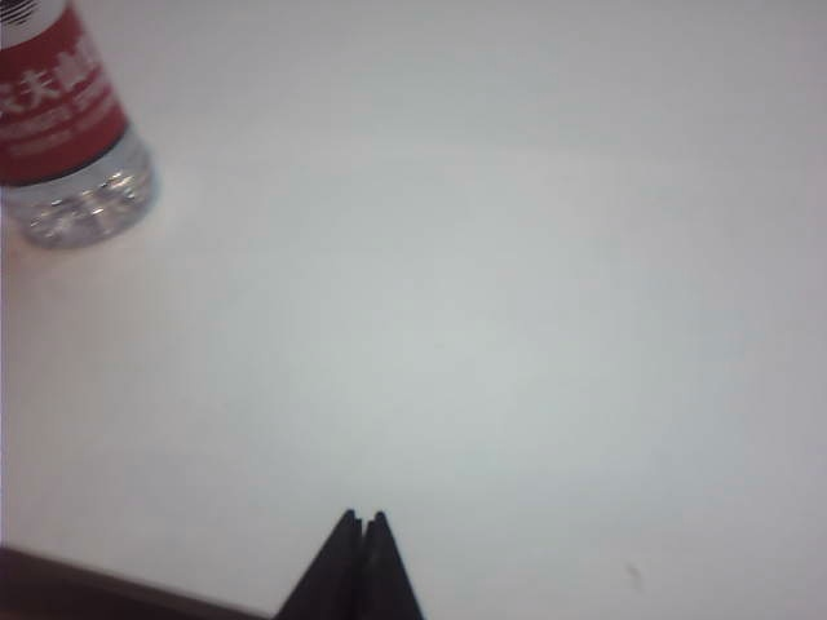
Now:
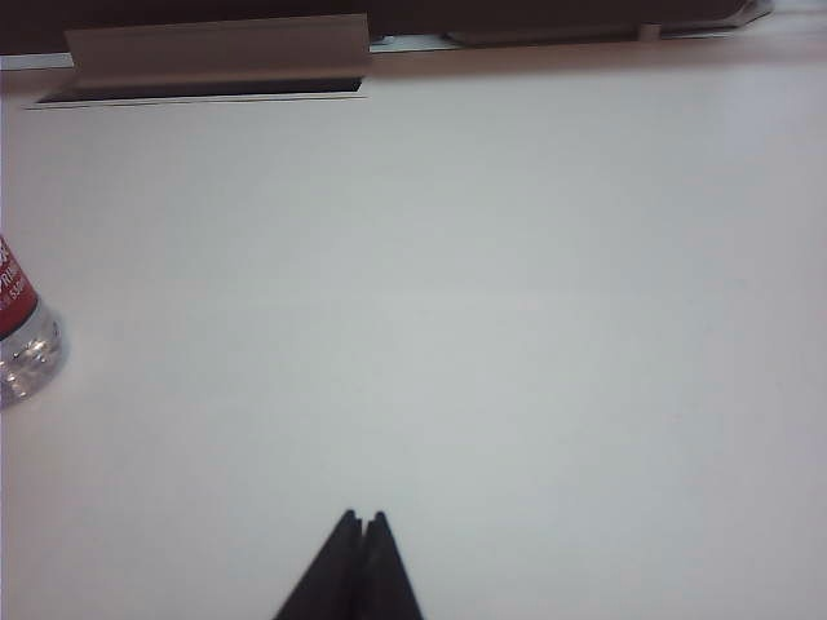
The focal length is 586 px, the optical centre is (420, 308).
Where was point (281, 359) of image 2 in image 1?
[393, 223]
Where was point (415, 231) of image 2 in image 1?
[554, 85]
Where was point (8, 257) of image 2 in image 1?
[96, 65]
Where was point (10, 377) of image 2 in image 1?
[96, 210]
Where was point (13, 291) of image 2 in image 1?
[99, 108]
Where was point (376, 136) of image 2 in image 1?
out of view
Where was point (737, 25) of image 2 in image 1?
out of view
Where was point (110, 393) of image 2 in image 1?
[204, 240]
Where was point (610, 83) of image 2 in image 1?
out of view
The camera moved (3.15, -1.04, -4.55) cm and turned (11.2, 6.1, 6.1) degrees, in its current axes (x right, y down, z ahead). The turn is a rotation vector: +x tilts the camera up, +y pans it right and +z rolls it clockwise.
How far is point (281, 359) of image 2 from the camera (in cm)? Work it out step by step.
Same point in image 1: (393, 223)
Lens distortion: small
Corrected for the turn = (393, 223) rotated by (-11.2, -6.1, -6.1) degrees = (328, 344)
Disparity in x = 328 - 281 = 47 px
Pixels from centre = 328 - 420 = -92 px
Depth = (focal length * move right - pixels from centre * move ahead) / disparity = (586 * 3.15 - (-92) * (-4.55)) / 47 = (1845.9 - 418.6) / 47 = 1427.3 / 47 = 30.4 cm
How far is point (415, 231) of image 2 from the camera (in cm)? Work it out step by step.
Same point in image 1: (554, 85)
Lens distortion: small
Corrected for the turn = (554, 85) rotated by (-11.2, -6.1, -6.1) degrees = (468, 202)
Disparity in x = 468 - 415 = 53 px
Pixels from centre = 468 - 420 = 48 px
Depth = (focal length * move right - pixels from centre * move ahead) / disparity = (586 * 3.15 - 48 * (-4.55)) / 53 = (1845.9 - (-218.4)) / 53 = 2064.3 / 53 = 38.9 cm
